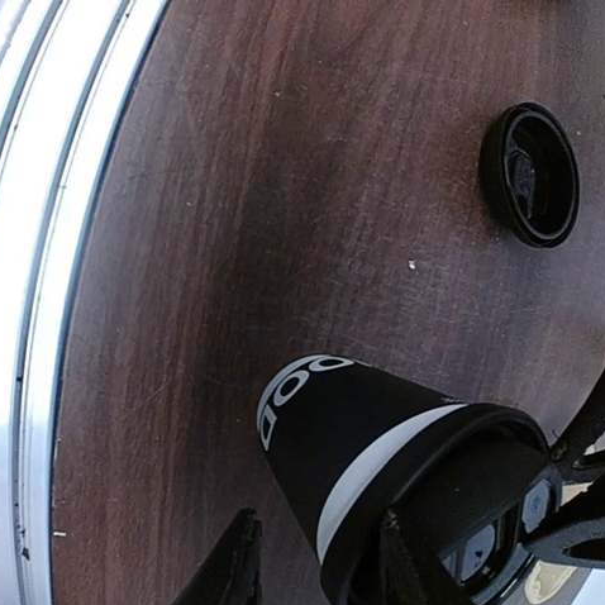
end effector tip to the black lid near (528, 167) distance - 24 centimetres
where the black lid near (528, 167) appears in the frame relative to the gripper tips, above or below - above
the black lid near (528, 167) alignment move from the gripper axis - right by 13 centimetres, up by 7 centimetres
